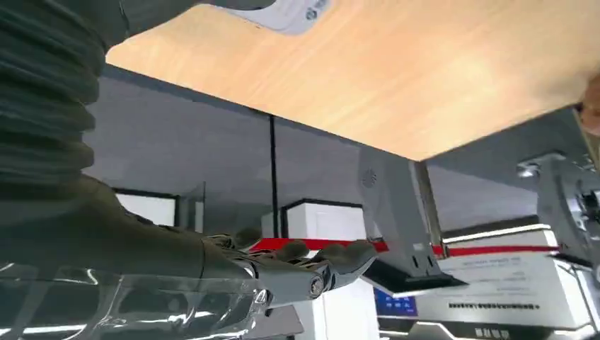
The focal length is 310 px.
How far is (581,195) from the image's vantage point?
1720 millimetres

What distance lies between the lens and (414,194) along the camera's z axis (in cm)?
146.4
